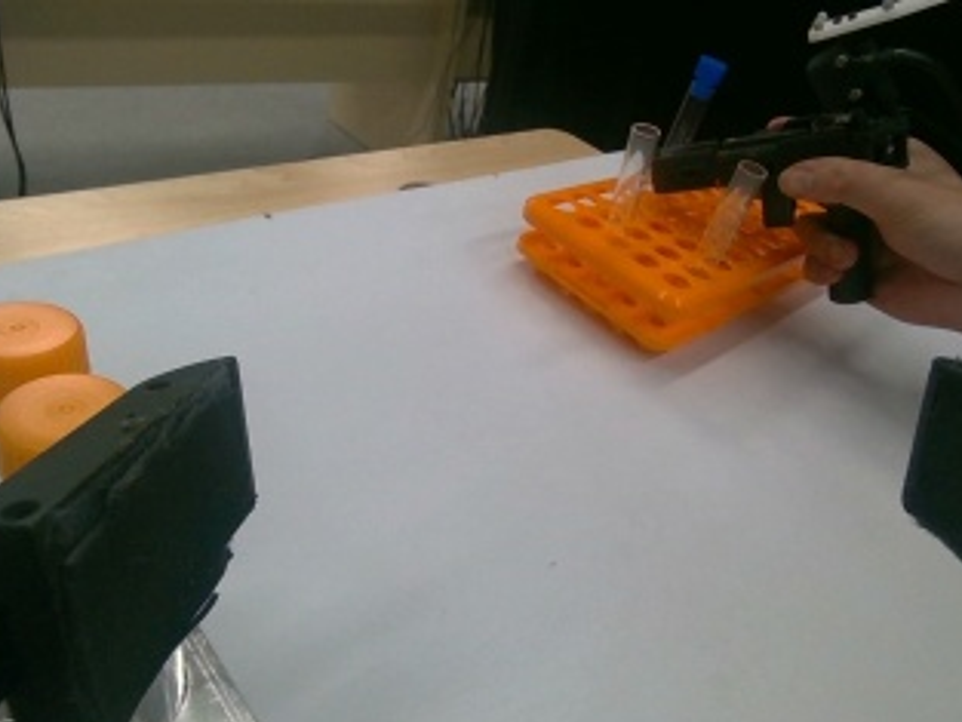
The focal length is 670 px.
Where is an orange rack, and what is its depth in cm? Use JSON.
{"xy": [634, 268], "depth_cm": 36.9}
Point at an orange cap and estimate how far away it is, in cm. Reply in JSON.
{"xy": [16, 342], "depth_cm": 11.9}
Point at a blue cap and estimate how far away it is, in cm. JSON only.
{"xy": [708, 75], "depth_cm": 39.1}
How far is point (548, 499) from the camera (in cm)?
29.0
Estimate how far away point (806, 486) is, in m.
0.332
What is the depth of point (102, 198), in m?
0.426
